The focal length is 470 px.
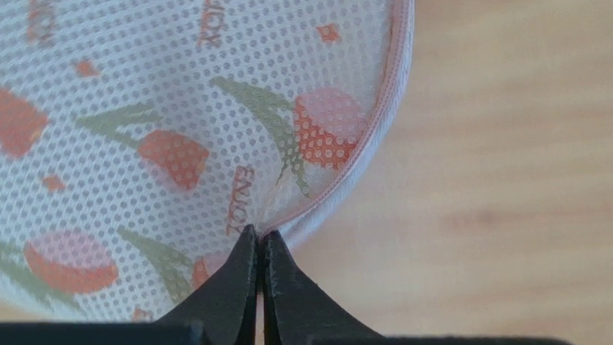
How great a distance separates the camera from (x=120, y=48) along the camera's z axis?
15.2 centimetres

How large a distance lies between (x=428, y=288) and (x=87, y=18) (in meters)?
0.170

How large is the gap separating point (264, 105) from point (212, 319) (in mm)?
94

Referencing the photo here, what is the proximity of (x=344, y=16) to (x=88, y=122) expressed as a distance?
9.4 cm

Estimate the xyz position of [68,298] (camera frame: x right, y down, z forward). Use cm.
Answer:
(-8.9, 4.7, 16.6)

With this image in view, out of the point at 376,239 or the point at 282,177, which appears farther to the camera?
the point at 376,239

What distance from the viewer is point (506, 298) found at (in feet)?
0.705

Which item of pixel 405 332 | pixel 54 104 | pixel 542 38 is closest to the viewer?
pixel 54 104

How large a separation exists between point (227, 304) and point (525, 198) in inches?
6.21

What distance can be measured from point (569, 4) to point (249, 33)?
0.120m

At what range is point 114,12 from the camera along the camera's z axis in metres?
0.149

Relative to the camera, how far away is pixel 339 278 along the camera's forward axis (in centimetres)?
19.7

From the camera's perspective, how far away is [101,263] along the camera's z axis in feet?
0.541

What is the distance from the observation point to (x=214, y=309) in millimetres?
83

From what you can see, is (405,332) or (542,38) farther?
(405,332)

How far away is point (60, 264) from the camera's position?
0.535 ft

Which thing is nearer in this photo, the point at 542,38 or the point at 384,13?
the point at 384,13

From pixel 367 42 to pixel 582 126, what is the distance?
0.332 ft

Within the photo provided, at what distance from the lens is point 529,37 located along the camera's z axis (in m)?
0.184

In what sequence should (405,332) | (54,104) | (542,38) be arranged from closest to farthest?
(54,104)
(542,38)
(405,332)

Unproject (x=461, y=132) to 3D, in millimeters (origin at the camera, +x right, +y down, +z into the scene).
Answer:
(60, -15, 189)

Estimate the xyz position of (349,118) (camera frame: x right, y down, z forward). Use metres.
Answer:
(0.014, -0.018, 0.163)

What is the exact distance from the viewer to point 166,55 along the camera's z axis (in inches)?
6.07
